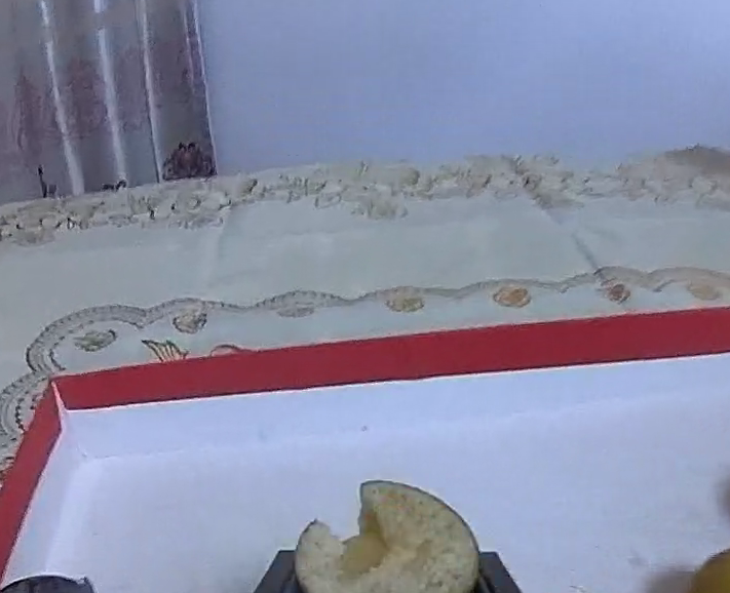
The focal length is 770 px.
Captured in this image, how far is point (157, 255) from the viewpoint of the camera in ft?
1.448

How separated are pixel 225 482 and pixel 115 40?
1.040 meters

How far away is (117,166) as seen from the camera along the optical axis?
3.830 feet

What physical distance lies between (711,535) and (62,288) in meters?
0.354

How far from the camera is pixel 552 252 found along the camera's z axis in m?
0.422

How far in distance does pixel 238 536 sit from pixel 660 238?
0.320 metres

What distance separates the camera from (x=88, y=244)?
47.0 cm

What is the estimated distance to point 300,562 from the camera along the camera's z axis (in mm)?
123

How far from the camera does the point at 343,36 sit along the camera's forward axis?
1.141 meters

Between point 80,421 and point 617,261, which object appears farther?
point 617,261

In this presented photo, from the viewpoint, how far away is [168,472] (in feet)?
0.831

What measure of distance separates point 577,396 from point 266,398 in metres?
0.113

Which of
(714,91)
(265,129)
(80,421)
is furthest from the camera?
(265,129)

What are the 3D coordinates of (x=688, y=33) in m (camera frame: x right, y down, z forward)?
(0.447, -0.382, 0.969)

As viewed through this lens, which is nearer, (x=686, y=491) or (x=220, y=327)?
(x=686, y=491)

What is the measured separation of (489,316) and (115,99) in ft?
3.163

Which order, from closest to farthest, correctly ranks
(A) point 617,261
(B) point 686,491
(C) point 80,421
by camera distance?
(B) point 686,491 → (C) point 80,421 → (A) point 617,261

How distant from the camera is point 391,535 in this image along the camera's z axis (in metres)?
0.126

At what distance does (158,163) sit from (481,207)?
89.5cm

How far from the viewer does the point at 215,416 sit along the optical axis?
262 millimetres

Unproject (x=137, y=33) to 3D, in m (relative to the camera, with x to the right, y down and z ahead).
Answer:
(-0.363, -0.427, 1.141)

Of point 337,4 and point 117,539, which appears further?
point 337,4

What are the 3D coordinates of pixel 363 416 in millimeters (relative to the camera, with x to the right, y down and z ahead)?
(0, 42, 266)
